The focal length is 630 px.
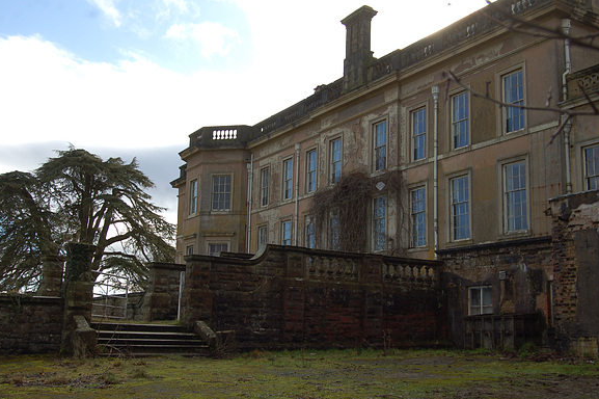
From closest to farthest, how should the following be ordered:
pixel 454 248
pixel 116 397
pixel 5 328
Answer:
pixel 116 397 → pixel 5 328 → pixel 454 248

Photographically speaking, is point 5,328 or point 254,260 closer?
point 5,328

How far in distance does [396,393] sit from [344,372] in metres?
3.00

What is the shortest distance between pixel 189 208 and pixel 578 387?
2645 centimetres

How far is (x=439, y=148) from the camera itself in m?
21.4

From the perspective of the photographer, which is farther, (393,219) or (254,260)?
(393,219)

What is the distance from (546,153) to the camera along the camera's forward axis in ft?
57.9

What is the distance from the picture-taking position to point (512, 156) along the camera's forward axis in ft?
61.4

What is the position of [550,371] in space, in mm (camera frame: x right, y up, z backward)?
(4396, -3006, -11084)

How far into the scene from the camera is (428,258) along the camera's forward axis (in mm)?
21108

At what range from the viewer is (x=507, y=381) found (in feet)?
31.7

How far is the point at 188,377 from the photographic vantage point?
409 inches

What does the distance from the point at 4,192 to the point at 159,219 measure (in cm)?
683

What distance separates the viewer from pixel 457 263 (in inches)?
756

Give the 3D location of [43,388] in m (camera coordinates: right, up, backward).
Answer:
(-3.69, -2.71, -9.04)

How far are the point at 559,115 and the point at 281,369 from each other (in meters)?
10.8

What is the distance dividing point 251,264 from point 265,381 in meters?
6.88

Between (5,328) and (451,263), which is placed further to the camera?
(451,263)

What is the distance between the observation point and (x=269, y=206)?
3015 cm

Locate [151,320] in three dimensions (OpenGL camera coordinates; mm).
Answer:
(-4433, -3611, -18775)

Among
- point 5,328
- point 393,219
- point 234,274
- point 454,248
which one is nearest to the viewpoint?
point 5,328

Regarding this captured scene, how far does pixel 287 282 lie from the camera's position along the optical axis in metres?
16.9

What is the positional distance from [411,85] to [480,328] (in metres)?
9.87
